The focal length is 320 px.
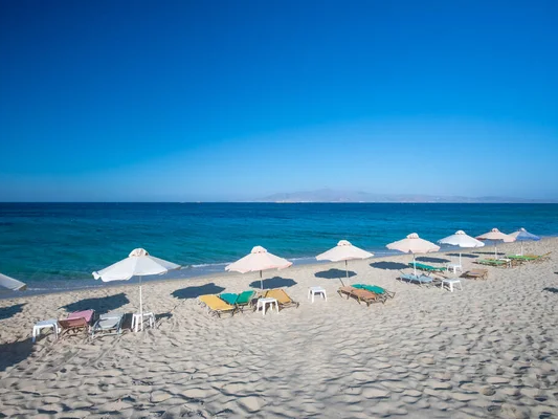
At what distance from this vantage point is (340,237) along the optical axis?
3382 cm

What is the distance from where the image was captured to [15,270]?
17178mm

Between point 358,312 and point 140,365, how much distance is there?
5643 millimetres

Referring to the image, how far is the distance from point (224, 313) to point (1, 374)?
16.3ft

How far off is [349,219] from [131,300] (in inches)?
2256

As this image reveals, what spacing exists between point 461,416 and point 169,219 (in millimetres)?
64905

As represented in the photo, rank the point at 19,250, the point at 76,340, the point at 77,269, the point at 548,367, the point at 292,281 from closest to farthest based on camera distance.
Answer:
the point at 548,367 → the point at 76,340 → the point at 292,281 → the point at 77,269 → the point at 19,250

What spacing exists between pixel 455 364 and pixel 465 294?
574 centimetres

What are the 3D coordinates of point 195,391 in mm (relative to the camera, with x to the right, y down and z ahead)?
(-1310, 2841, 5013)

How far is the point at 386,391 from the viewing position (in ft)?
15.9

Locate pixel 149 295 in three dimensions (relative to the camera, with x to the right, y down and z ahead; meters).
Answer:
(-4.76, 3.17, 11.70)

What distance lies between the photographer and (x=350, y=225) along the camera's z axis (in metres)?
49.1

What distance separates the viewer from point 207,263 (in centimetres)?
1999

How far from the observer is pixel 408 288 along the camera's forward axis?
38.7ft

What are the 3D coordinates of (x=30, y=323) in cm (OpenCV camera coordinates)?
(-676, 310, 862)

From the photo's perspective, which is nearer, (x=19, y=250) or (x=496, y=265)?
(x=496, y=265)

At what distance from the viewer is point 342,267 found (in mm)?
16909

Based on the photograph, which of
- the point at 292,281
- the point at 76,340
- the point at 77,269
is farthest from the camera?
the point at 77,269

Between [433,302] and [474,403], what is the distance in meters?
5.64

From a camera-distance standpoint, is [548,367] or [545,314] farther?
[545,314]

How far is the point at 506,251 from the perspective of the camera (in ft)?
73.4

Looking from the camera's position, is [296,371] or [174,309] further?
[174,309]

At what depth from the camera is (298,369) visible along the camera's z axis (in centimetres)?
569
